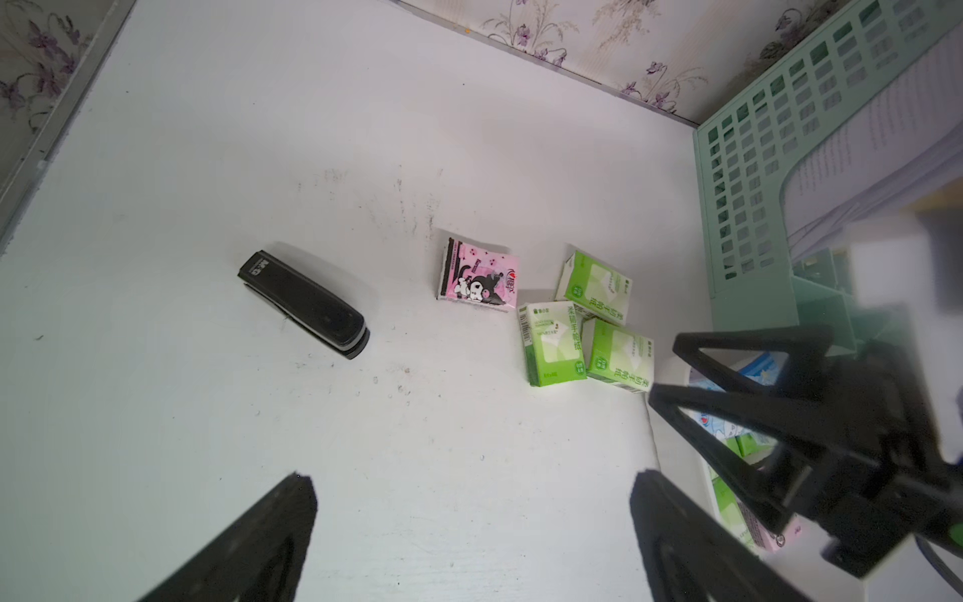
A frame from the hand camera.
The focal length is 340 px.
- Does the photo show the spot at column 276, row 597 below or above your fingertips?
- below
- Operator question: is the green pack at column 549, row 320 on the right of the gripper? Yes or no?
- yes
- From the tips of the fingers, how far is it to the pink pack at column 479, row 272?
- 23.2 centimetres
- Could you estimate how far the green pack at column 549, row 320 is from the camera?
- 32.4 centimetres
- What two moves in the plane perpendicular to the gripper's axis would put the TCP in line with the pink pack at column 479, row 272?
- right by 0.4 centimetres, down by 3.6 centimetres
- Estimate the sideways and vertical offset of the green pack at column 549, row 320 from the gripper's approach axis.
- right by 7.1 centimetres, down by 7.8 centimetres
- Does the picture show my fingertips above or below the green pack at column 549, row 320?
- below
